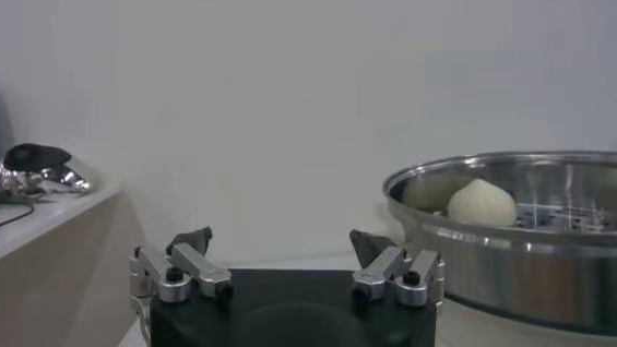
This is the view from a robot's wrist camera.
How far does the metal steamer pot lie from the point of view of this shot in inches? ~10.0 inches
